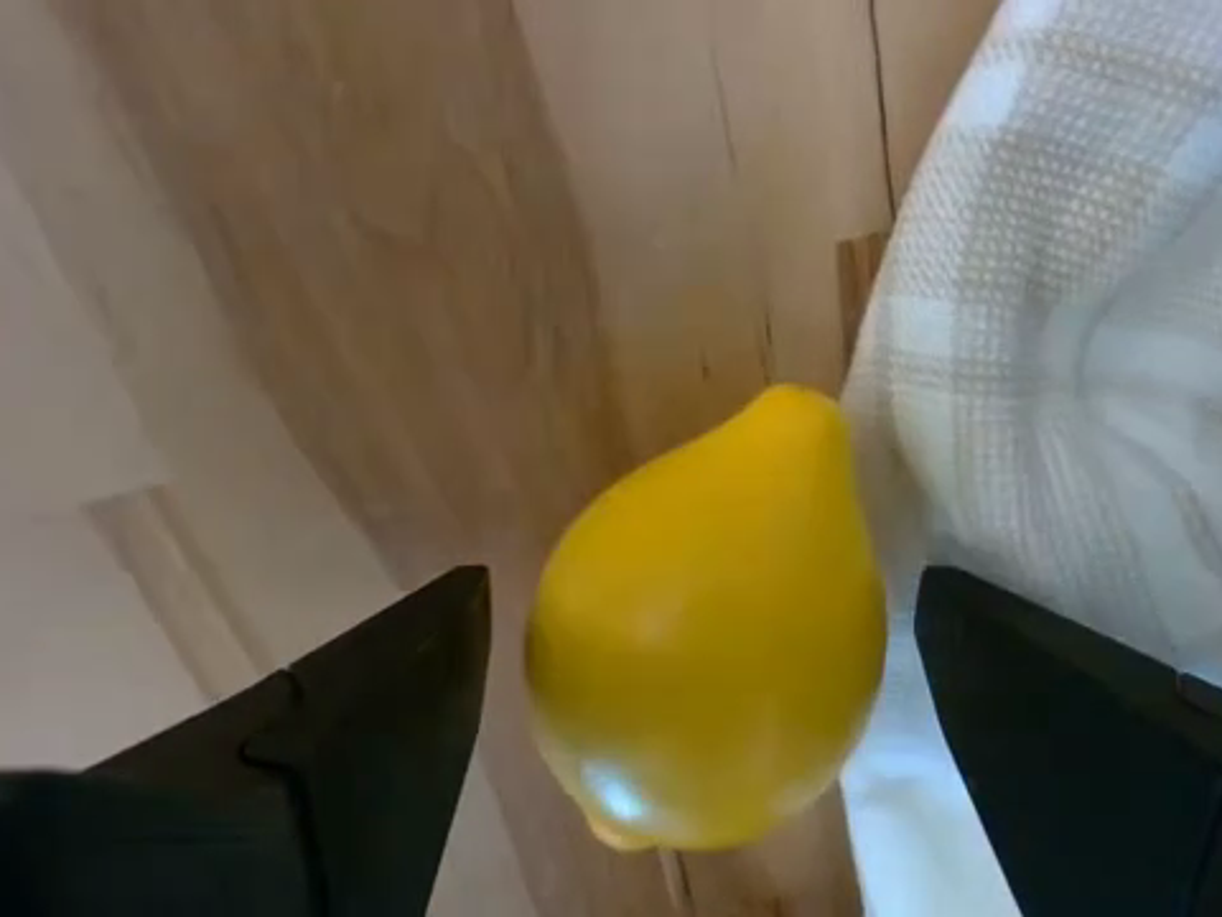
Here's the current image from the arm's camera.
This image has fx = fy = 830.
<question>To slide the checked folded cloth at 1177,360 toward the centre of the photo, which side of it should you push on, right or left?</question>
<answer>Right</answer>
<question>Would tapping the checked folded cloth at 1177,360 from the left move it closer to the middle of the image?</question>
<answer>No</answer>
